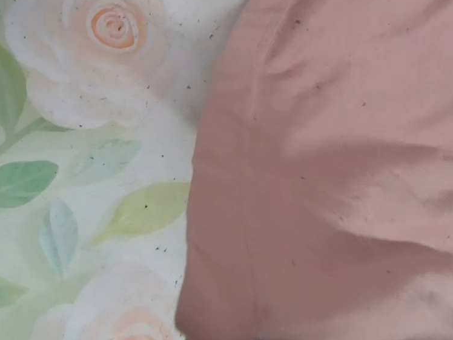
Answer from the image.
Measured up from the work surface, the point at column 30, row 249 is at 0 millimeters.
